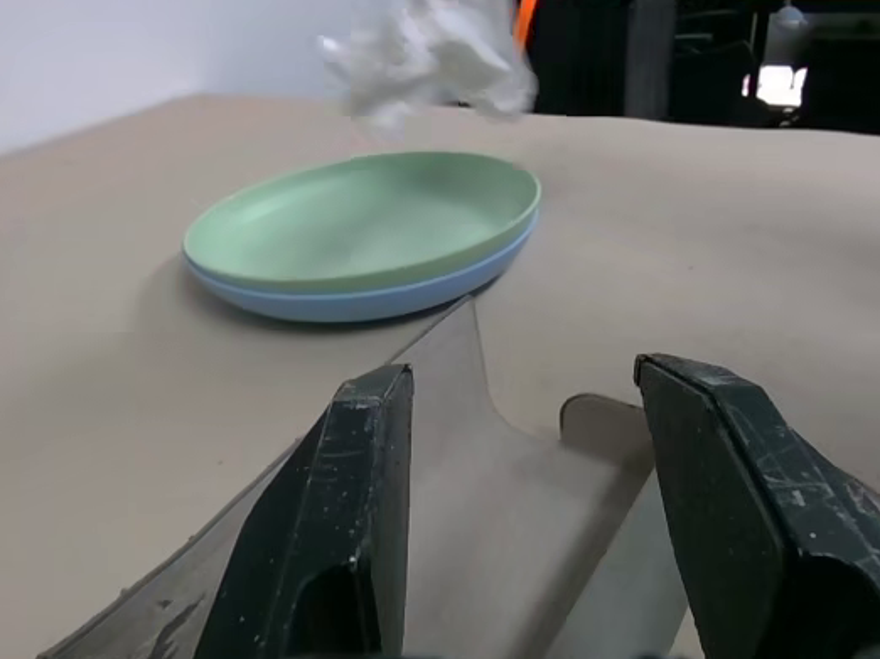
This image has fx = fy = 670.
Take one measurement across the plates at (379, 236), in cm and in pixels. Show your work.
True span ≈ 16.8 cm
Endpoints: (188, 268), (538, 210)
Span in the image = √((538 - 188)² + (268 - 210)²) = 355 px
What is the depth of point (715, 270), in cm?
31.8
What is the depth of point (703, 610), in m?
0.075
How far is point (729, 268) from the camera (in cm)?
31.9
